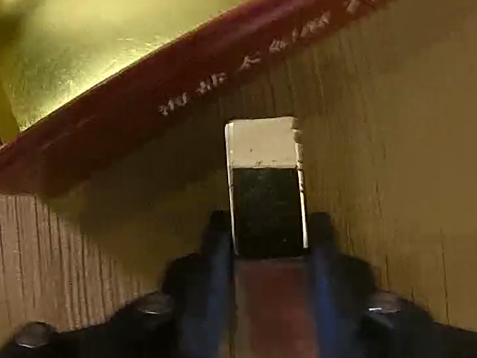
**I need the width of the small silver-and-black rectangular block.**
Around 21 mm

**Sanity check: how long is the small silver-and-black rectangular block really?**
Around 41 mm

